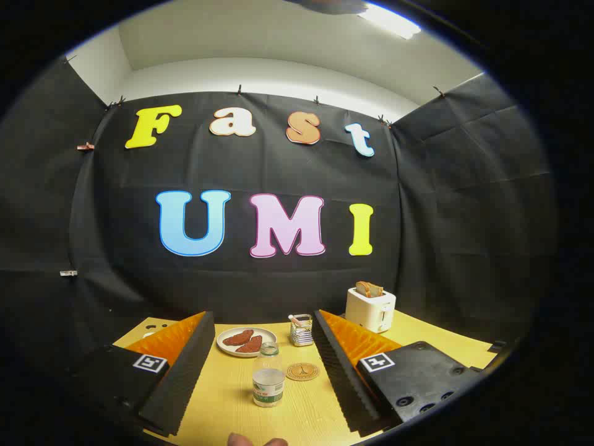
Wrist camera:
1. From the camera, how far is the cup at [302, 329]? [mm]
571mm.
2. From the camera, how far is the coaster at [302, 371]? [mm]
396mm.
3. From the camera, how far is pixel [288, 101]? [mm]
1069mm.
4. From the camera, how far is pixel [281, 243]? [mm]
872mm.
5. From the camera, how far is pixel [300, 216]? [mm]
929mm.
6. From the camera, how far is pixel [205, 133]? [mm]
839mm.
